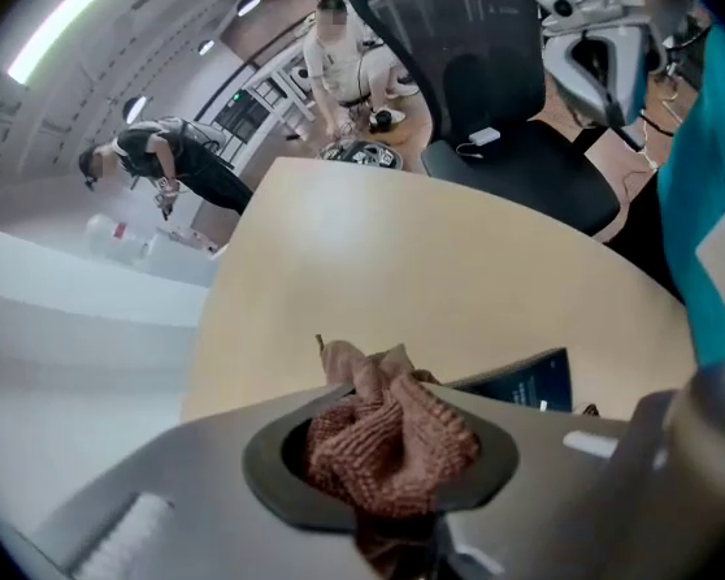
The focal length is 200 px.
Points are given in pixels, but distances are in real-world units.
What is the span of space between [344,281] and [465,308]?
16.1cm

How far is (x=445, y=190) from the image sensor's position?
0.234m

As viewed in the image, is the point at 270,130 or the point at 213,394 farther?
the point at 270,130

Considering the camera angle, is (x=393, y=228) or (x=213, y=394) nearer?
(x=393, y=228)

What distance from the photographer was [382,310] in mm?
243

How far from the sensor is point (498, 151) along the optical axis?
0.457 metres

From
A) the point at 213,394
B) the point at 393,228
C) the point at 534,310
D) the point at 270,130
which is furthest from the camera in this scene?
the point at 270,130

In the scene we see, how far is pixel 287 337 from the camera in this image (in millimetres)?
304

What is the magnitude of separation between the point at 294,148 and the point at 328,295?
2423mm

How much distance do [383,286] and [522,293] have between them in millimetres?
162

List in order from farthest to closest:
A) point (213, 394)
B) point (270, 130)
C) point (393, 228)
point (270, 130) → point (213, 394) → point (393, 228)

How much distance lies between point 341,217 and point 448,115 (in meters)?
0.512

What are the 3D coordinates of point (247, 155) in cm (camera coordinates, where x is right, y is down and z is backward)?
(-178.3, -207.4, -245.6)

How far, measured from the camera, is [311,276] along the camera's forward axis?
12.07 inches

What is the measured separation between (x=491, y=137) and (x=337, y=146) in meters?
1.357

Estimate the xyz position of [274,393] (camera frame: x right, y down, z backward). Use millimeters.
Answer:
(-148, 173, -293)

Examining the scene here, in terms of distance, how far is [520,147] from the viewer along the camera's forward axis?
0.425 meters

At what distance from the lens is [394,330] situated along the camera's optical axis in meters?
0.230

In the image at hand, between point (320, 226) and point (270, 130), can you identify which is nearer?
point (320, 226)

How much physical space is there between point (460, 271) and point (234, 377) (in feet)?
1.491

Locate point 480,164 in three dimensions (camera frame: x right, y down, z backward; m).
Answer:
(0.351, -0.380, -0.479)

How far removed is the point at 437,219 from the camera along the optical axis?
233 millimetres

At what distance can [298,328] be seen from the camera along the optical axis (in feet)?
0.975
